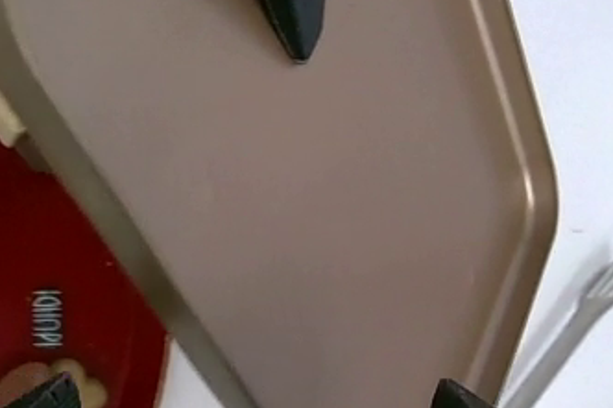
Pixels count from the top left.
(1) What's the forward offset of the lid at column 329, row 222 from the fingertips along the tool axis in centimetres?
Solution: 4.6 cm
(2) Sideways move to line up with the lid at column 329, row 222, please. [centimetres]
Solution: 1.8 cm to the right
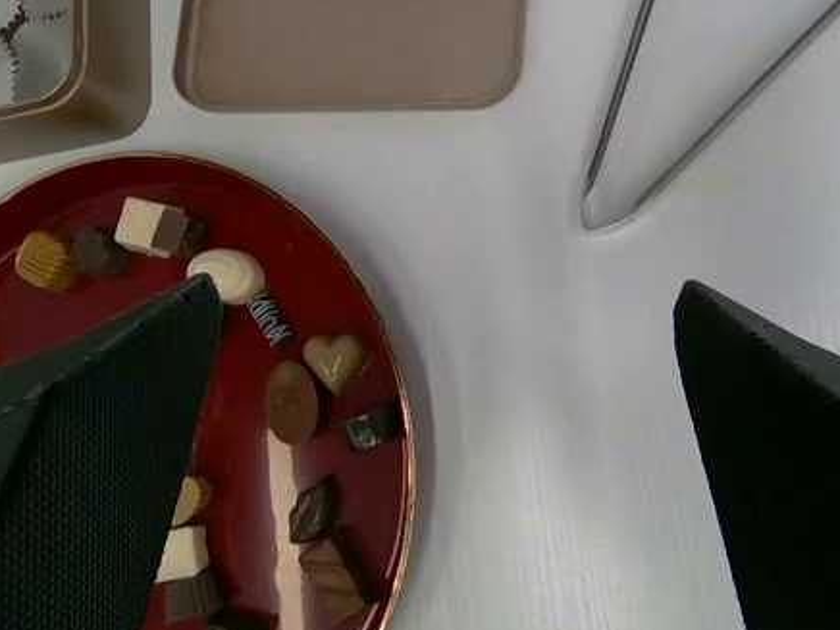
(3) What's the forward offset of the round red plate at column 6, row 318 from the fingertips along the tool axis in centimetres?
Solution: 12.7 cm
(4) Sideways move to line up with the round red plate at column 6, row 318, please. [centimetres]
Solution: 23.7 cm to the left
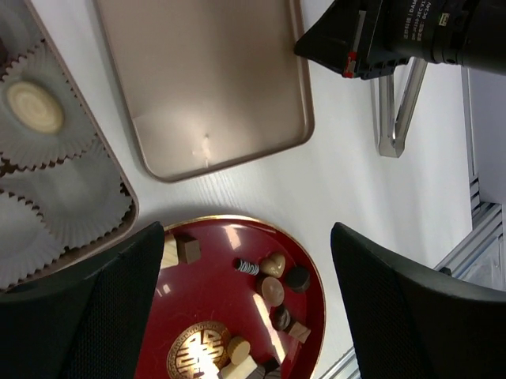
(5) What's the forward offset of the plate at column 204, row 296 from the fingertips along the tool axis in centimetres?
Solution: 3.5 cm
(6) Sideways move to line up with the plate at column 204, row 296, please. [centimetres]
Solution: 4.5 cm to the left
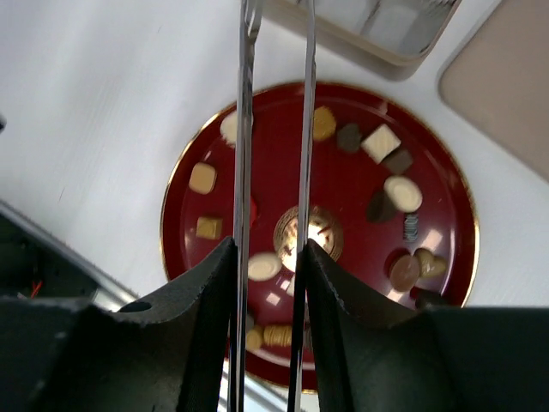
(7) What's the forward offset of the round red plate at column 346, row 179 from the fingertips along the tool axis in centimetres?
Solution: 14.6 cm
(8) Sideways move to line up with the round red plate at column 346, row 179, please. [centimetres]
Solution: 7.0 cm to the right
